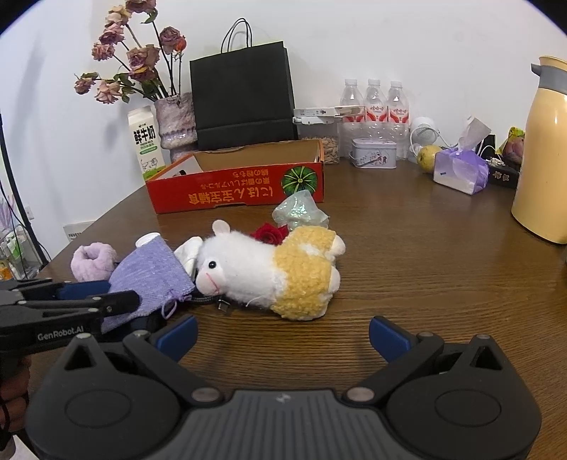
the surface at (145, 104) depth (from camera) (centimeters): 67.3
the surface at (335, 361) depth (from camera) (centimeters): 18.7
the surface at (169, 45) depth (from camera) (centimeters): 42.0
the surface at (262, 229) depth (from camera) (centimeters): 29.4
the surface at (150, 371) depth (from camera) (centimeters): 6.3
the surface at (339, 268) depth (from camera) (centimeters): 28.2
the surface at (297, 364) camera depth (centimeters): 18.9
